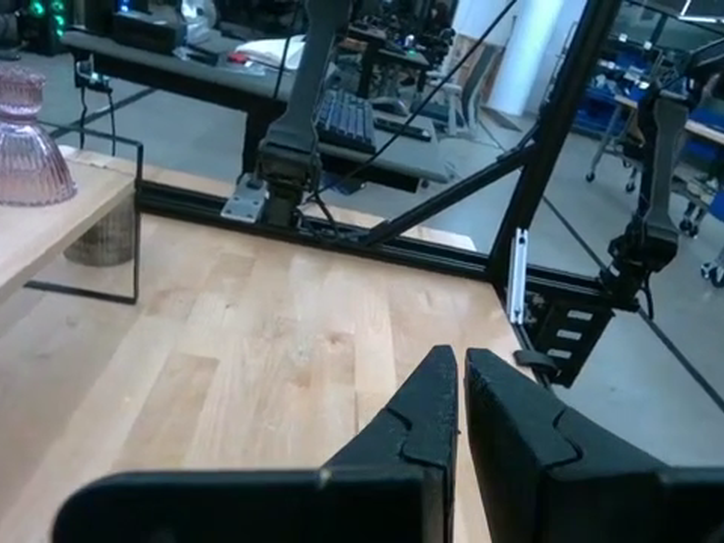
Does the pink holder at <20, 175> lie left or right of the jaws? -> left
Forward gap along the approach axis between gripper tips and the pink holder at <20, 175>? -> 27.0 cm
